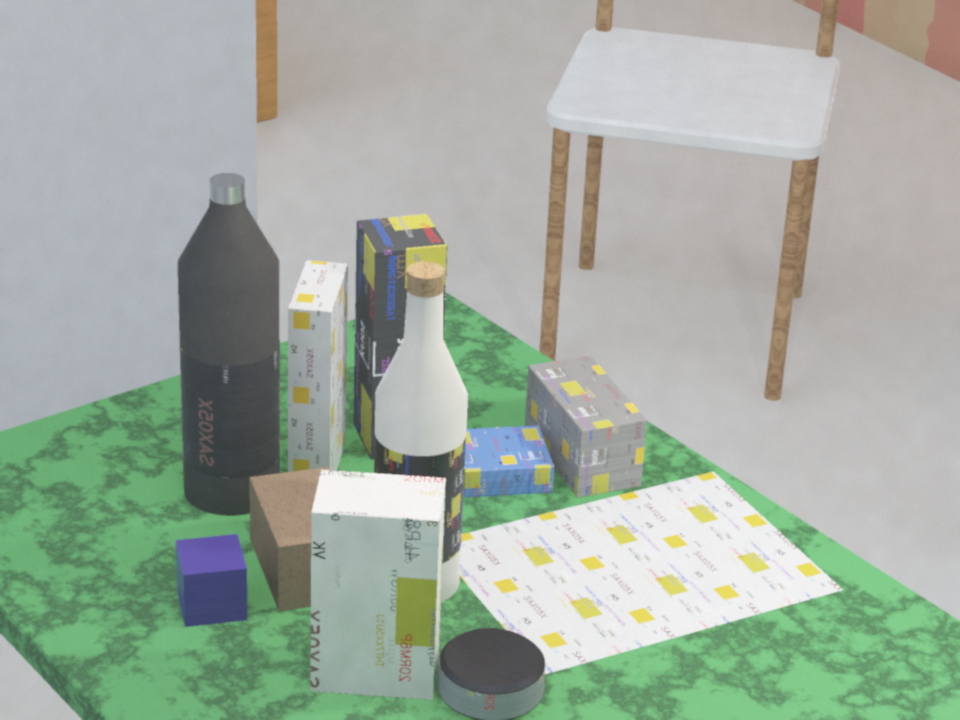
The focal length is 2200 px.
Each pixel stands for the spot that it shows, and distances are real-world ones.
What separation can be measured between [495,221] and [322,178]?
37.7 centimetres

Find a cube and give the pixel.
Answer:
[211, 580]

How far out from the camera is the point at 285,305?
151.16 inches

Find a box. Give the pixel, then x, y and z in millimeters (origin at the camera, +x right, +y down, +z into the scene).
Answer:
(317, 367), at (-144, 7, 1950)

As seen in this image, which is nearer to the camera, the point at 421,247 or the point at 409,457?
the point at 409,457

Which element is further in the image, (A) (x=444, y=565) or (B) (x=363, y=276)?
(B) (x=363, y=276)

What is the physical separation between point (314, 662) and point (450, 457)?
20.2cm

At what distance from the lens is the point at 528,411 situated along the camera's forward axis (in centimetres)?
211.0

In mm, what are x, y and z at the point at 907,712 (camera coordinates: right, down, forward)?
(344, 284, 1768)

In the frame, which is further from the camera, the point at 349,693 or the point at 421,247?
the point at 421,247

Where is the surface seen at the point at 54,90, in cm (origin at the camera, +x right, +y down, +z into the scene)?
(-60.2, -38.1, 310.6)

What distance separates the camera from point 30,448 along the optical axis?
2062 millimetres

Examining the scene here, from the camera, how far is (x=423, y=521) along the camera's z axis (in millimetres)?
1674

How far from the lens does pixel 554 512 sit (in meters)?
2.00

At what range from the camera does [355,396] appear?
210.2cm

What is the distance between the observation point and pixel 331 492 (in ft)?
5.58

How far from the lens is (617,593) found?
189.6 centimetres

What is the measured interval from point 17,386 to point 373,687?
165.6 cm

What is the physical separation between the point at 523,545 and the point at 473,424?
8.35 inches
